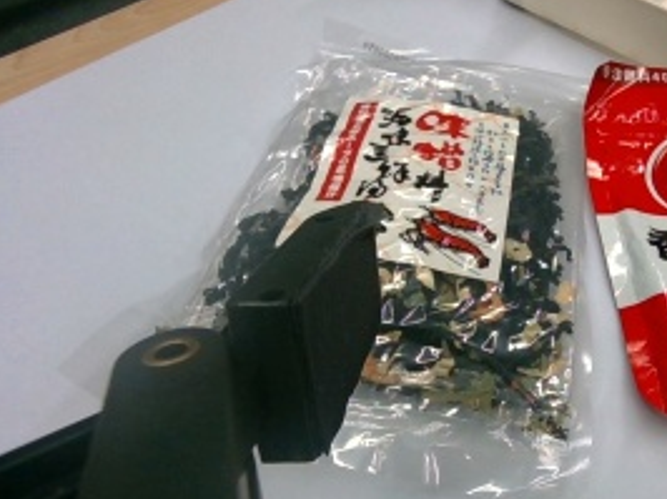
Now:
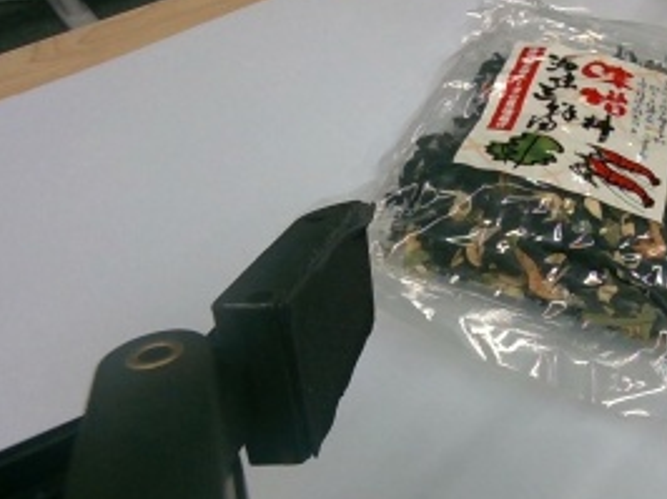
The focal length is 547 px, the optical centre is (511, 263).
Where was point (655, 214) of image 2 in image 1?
[491, 273]
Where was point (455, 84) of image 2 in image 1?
[282, 152]
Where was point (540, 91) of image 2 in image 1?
[371, 152]
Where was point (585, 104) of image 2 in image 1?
[418, 160]
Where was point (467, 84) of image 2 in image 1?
[296, 151]
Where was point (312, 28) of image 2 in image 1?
[127, 101]
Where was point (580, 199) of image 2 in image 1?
[411, 269]
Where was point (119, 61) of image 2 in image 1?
out of view
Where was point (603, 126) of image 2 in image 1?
[436, 184]
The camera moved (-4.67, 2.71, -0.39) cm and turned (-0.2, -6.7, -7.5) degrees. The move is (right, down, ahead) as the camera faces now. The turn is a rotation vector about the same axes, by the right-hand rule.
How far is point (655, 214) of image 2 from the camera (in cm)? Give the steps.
Match in image 1: (491, 273)
Lens distortion: small
Corrected for the turn = (491, 273) rotated by (0.2, 6.7, 7.5) degrees = (554, 273)
Parallax in x = 554 - 655 = -101 px
Pixels from centre = 554 - 511 = 43 px
Depth = (focal length × move right - pixels from centre × move ahead) / parallax = (547 × (-4.67) - 43 × (-0.39)) / (-101) = (-2554.49 - (-16.77)) / (-101) = -2537.72 / (-101) = 25.1 cm
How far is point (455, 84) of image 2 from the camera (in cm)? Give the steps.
Match in image 1: (282, 152)
Lens distortion: small
Corrected for the turn = (282, 152) rotated by (0.2, 6.7, 7.5) degrees = (369, 131)
Parallax in x = 369 - 455 = -86 px
Pixels from centre = 369 - 511 = -142 px
Depth = (focal length × move right - pixels from centre × move ahead) / parallax = (547 × (-4.67) - (-142) × (-0.39)) / (-86) = (-2554.49 - 55.38) / (-86) = -2609.87 / (-86) = 30.3 cm
